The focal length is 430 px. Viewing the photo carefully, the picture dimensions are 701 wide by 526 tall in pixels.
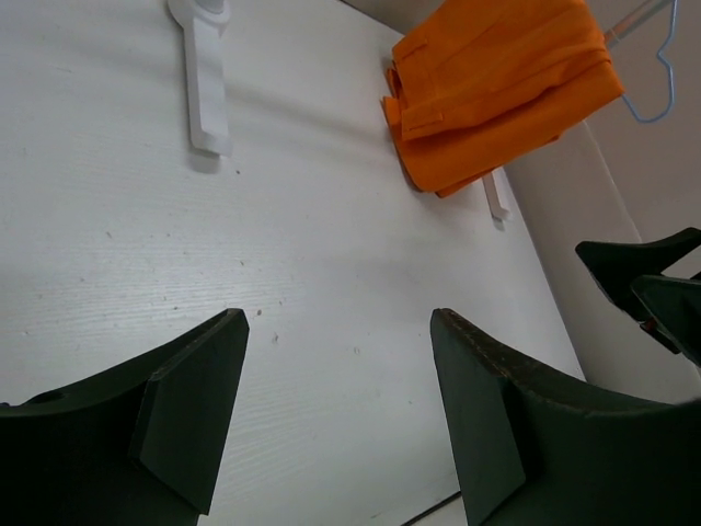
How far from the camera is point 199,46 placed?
0.415 metres

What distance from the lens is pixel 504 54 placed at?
0.534 meters

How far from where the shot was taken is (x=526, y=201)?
0.847 m

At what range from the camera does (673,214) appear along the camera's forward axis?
26.36 inches

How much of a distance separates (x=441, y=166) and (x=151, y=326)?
410 millimetres

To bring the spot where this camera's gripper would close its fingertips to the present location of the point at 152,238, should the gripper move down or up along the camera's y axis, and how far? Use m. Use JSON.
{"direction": "up", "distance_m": 0.041}

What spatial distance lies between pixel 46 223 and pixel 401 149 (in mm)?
436

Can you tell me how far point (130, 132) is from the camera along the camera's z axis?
0.359m

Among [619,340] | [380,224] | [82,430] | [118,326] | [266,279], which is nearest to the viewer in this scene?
[82,430]

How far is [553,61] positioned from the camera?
49.1 cm

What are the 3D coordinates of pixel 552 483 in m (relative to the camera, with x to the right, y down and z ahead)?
(0.029, 0.032, 0.063)

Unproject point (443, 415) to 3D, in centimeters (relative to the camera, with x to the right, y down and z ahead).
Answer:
(9.7, 15.9, 46.4)

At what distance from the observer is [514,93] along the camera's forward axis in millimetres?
516

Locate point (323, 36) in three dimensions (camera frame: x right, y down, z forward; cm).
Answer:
(-4.2, -32.6, 59.6)

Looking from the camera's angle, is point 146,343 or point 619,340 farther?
point 619,340

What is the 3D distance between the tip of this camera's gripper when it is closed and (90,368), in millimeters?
218

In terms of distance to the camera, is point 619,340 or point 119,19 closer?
point 119,19

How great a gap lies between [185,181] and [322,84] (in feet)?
0.855

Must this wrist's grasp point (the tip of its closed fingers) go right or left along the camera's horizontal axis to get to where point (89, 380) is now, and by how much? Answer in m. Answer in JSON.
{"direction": "left", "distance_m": 0.047}

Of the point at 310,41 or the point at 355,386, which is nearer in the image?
the point at 355,386

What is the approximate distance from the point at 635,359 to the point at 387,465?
21.28 inches

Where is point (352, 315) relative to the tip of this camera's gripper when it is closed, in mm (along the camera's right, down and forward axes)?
(4, 31, 290)

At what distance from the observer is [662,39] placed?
0.680 meters

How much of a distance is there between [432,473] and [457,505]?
0.044 meters

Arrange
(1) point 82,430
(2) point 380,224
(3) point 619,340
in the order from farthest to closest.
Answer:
(3) point 619,340 > (2) point 380,224 > (1) point 82,430

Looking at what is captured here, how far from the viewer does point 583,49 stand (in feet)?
1.564

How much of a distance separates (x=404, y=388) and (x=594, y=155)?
23.03 inches
